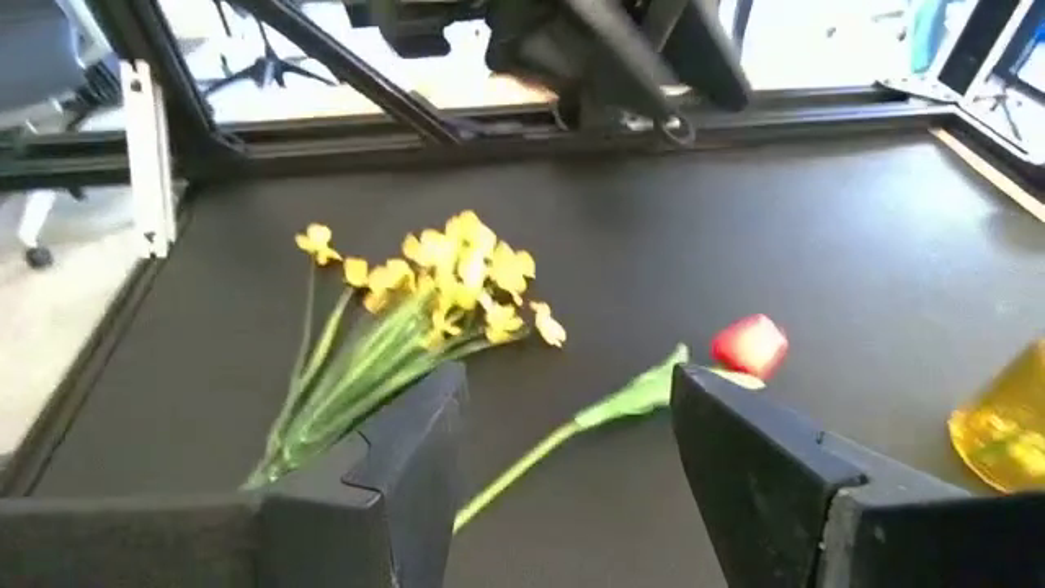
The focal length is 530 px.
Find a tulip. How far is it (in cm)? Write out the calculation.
Location: (750, 345)
Edge pixels: (725, 328), (780, 364)
Span in pixels = sqrt((780 - 725)**2 + (364 - 328)**2) = 66 px
True span ~ 3.6 cm
Depth = focal length * true span / span in pixels = 530 * 3.6 / 66 = 28.9 cm
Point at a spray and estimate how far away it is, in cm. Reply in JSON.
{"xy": [433, 285], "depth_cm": 33.5}
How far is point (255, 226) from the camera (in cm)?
43.6
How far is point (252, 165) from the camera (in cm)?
48.3
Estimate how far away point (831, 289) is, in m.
0.373
